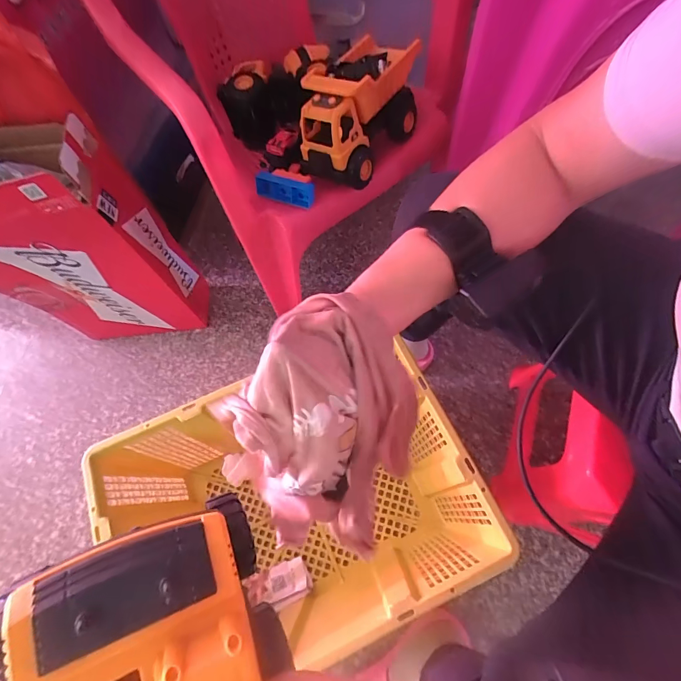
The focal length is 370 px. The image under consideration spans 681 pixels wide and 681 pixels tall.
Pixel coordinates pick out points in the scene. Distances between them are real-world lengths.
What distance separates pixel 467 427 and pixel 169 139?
0.852m

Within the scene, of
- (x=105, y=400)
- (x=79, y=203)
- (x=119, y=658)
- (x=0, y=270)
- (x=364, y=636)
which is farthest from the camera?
(x=105, y=400)

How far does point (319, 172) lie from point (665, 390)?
20.05 inches

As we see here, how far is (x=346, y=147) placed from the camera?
53.9 cm

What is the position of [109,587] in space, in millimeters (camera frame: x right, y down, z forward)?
(-109, 116, 176)

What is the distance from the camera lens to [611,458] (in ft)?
1.516

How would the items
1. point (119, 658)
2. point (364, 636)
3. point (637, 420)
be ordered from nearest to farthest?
point (119, 658) < point (637, 420) < point (364, 636)

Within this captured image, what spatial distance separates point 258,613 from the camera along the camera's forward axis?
0.862ft

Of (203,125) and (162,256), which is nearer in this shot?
(203,125)

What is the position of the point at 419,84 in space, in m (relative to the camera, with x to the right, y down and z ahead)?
(0.132, -0.427, 0.621)

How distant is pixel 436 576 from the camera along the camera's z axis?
0.484m

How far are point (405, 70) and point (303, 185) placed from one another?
0.225 m

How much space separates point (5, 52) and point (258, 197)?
31.5 cm

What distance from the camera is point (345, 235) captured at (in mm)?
1027

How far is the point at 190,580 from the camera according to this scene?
0.618 ft

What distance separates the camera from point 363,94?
507mm

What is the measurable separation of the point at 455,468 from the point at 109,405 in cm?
74.3

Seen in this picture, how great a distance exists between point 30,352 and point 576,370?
1.102 meters

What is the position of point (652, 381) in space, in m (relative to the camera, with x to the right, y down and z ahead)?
(0.306, 0.040, 0.366)

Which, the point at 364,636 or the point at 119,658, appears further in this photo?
the point at 364,636

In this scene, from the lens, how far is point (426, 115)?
0.630 meters

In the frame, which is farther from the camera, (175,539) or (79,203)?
(79,203)

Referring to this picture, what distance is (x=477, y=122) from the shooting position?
0.608 metres
